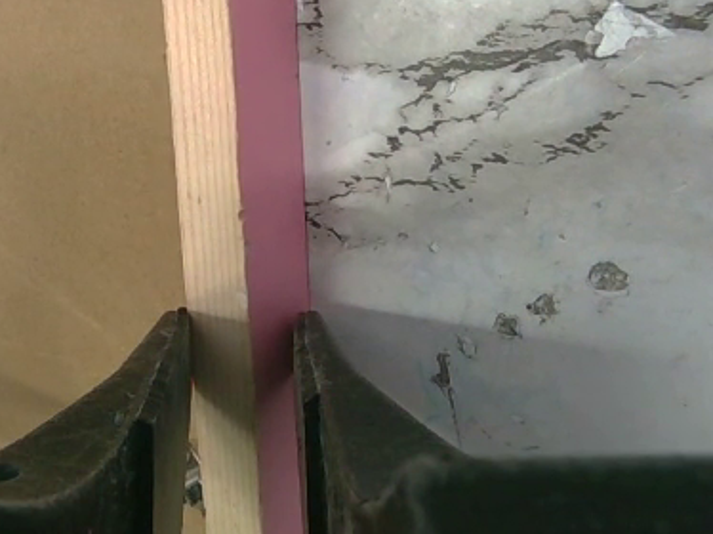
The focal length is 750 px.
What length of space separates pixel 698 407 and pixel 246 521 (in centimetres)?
8.4

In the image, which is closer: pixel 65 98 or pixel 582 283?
pixel 582 283

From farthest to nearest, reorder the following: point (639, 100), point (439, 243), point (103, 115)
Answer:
1. point (103, 115)
2. point (439, 243)
3. point (639, 100)

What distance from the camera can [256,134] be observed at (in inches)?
5.15

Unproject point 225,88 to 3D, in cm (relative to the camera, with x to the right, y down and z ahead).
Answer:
(-2.2, -3.1, 12.5)

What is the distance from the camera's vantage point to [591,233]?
12.1 centimetres

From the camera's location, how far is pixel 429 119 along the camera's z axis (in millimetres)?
130

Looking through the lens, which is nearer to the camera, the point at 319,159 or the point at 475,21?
the point at 475,21

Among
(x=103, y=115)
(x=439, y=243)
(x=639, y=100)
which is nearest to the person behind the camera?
(x=639, y=100)

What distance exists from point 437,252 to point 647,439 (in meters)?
0.045

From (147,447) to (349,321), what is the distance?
6.3 centimetres

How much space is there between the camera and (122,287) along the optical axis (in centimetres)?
16.8

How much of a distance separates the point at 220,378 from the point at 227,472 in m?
0.020

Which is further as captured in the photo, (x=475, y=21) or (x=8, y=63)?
(x=8, y=63)

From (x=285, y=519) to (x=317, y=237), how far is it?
0.057 m

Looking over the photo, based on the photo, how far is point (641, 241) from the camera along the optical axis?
0.118 meters

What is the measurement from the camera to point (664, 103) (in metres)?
0.111

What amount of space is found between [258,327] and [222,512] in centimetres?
4.2

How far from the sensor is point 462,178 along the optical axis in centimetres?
13.0

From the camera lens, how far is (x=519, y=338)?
13.2 centimetres

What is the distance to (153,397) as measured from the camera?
9.8 centimetres

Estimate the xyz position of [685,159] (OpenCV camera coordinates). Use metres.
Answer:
(0.047, -0.016, 0.112)

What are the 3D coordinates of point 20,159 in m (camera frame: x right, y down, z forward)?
(-0.083, -0.026, 0.176)
